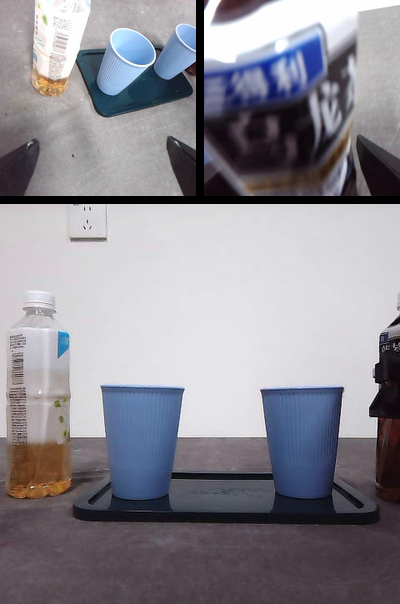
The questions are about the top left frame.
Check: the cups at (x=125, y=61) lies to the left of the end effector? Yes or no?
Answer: No.
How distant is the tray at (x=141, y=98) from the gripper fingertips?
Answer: 0.287 meters.
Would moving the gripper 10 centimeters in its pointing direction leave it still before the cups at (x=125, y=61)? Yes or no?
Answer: Yes.
